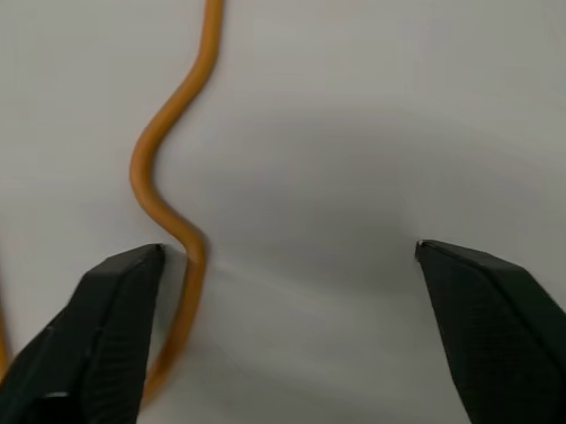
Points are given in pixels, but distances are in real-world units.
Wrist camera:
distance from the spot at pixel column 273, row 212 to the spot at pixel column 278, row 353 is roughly 0.03 metres
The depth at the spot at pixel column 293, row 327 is 0.11 metres.
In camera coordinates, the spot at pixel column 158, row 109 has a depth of 0.11 metres.
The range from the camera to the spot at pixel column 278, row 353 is 0.11 metres.
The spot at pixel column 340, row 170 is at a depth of 0.11 metres.
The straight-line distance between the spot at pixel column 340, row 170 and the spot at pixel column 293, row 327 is 0.04 metres.
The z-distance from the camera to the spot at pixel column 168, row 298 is 0.11 metres.
